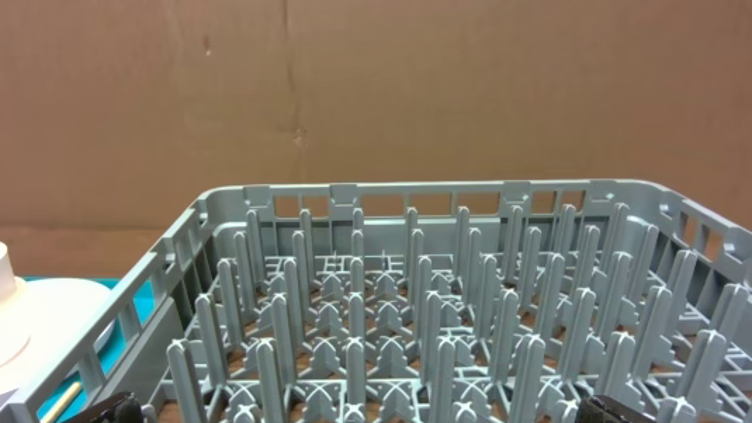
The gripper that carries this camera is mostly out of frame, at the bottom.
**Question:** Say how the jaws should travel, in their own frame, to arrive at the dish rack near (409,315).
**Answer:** Right: 1.7 in / down: 6.4 in / forward: 11.5 in.

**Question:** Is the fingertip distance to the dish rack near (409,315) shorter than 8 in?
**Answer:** No.

